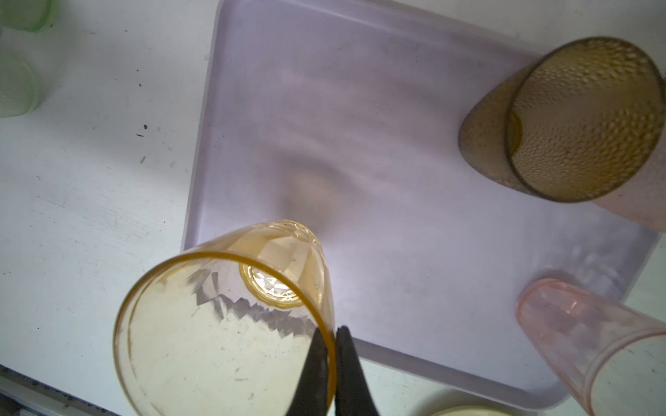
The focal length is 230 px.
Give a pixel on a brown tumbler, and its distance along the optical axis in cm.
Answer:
(576,118), 14.6 cm

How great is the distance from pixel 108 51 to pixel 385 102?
24.1cm

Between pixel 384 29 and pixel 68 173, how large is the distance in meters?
0.313

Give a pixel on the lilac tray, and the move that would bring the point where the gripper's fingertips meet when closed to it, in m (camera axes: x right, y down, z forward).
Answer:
(396, 161), offset (0.056, -0.084, 0.103)

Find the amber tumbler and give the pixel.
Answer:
(223, 324)

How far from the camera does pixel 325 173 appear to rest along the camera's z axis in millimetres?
204

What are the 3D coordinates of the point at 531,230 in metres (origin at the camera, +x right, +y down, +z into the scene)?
(0.170, 0.021, 0.199)

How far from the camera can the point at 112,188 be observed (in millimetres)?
223

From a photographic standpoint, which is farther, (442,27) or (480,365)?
(480,365)

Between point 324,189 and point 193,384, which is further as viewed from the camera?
point 324,189

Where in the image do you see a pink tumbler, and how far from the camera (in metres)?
[594, 342], 0.145 metres

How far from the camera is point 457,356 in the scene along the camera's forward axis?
8.88 inches

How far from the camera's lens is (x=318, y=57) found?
18.8 cm

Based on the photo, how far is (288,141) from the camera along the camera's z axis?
0.660 feet

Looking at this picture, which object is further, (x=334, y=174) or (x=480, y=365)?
(x=480, y=365)

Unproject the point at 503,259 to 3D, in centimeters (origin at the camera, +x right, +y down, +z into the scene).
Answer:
(15.1, 4.5, 20.5)

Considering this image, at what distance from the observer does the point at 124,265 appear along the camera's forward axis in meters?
0.237

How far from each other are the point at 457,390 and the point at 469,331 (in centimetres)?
6.6

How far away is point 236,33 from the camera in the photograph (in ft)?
0.620

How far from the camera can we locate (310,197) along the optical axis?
209 millimetres

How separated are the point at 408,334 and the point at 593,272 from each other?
167 millimetres
